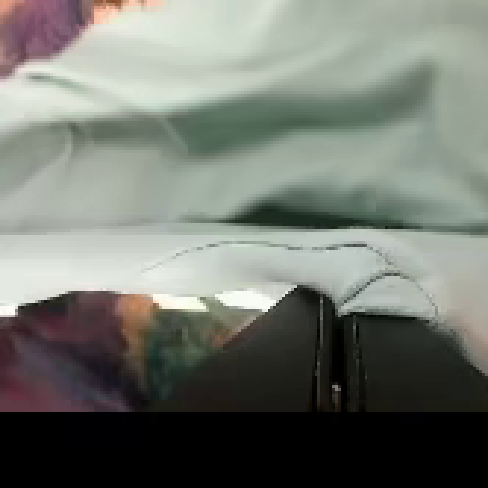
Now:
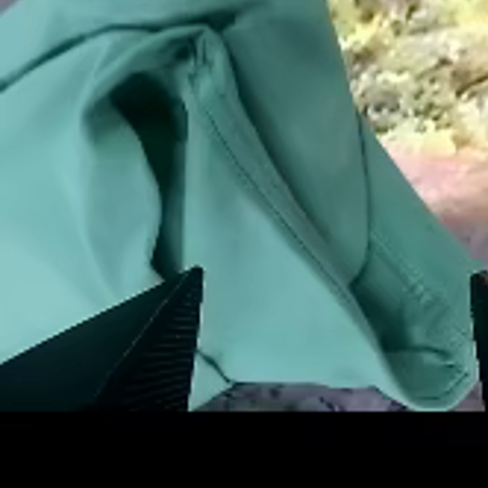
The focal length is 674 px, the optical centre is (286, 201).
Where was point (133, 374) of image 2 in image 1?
on the gripper
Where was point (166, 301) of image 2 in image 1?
on the gripper
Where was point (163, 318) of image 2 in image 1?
on the gripper
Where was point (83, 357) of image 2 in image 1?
on the gripper
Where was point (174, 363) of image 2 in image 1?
on the gripper
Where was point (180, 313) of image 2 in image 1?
on the gripper
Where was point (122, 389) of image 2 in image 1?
on the gripper
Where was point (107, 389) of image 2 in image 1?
on the gripper
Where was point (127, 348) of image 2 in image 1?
on the gripper
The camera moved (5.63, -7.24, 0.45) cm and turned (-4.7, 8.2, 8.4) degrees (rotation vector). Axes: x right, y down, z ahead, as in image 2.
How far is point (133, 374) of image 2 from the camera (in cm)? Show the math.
Same point in image 1: it moves with the camera, so can't triangulate
Depth by eye ≈ 12.3 cm
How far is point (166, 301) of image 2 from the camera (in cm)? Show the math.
Same point in image 1: it moves with the camera, so can't triangulate
Depth by eye ≈ 14.1 cm
